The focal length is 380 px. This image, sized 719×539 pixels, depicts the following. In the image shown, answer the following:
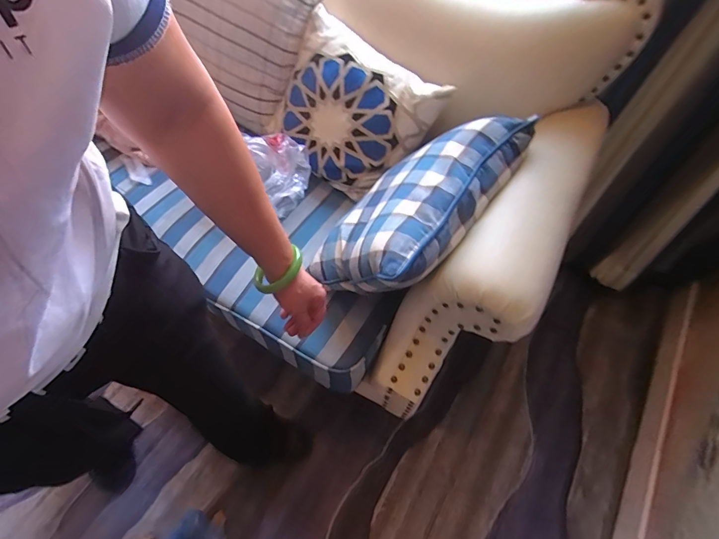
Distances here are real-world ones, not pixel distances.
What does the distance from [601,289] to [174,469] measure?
139.5cm

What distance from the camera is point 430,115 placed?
84.9cm

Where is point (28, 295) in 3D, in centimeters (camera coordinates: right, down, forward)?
(-19.2, 1.5, 21.8)

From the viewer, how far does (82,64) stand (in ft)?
0.523

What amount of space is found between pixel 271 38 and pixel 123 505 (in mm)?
1234

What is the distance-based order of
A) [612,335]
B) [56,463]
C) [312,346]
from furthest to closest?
[612,335] → [56,463] → [312,346]

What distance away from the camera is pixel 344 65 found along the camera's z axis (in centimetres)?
86.6

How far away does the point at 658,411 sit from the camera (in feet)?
3.251

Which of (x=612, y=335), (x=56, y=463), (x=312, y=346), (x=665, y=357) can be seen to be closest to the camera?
(x=312, y=346)

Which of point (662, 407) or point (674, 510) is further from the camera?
point (662, 407)

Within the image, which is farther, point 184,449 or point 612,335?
point 612,335

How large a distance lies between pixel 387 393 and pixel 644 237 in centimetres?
91.0

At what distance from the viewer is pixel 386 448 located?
1.022 metres

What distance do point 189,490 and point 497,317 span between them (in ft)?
3.025

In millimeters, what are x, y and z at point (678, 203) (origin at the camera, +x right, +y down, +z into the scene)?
(874, -182, 1034)

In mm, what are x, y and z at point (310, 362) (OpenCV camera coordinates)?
(-104, 196, 798)

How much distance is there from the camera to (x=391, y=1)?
2.797 ft

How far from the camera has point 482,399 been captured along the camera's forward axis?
1097 mm

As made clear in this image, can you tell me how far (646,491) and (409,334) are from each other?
71.3 centimetres

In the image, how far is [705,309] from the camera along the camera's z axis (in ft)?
3.306

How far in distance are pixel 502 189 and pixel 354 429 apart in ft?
2.424

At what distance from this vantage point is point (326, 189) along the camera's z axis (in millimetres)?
997

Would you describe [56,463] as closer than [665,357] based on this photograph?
Yes
